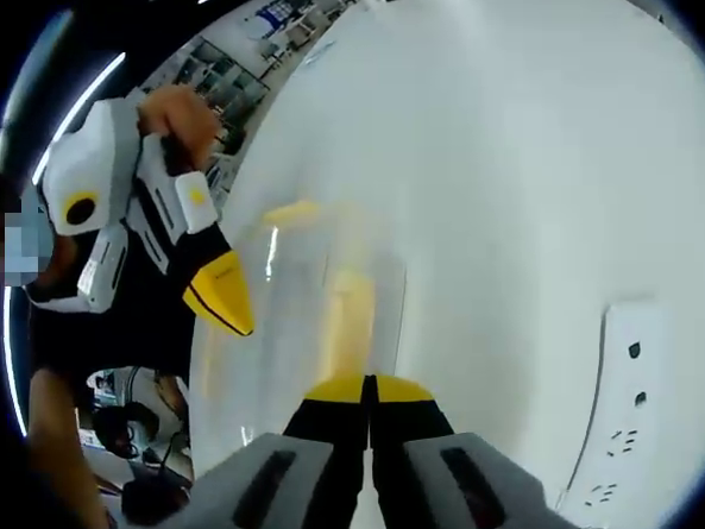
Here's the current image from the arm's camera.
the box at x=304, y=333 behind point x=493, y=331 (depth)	0.092 meters
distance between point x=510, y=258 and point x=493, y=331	0.050 meters
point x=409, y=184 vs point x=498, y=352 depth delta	0.082 meters
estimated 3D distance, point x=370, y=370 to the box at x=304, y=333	0.077 meters
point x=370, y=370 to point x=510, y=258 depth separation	0.038 meters
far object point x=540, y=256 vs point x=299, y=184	point x=299, y=184
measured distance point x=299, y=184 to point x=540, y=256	0.289 meters
